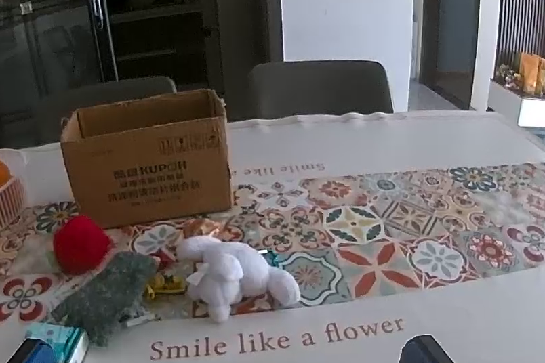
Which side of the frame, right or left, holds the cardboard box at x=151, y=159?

left

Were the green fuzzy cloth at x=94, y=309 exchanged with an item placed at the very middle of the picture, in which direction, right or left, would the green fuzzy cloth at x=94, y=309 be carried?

right

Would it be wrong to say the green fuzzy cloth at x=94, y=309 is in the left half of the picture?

no

